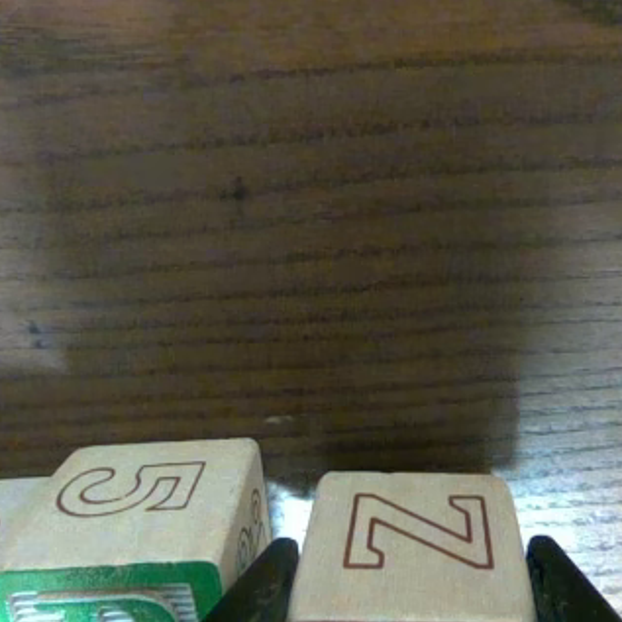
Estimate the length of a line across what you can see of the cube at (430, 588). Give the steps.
Actual span ~ 2.8 cm
Edge pixels: (295, 588), (530, 588)
Span in pixels = 530 - 295 = 235 px
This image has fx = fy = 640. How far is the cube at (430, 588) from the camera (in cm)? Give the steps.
Depth = focal length * actual span / span in pixels = 640 * 2.8 / 235 = 7.6 cm
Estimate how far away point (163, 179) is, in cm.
8.9
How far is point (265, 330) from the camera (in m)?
0.10
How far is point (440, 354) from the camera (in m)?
0.10
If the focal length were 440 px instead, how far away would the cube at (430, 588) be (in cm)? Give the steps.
Depth = focal length * actual span / span in pixels = 440 * 2.8 / 235 = 5.2 cm
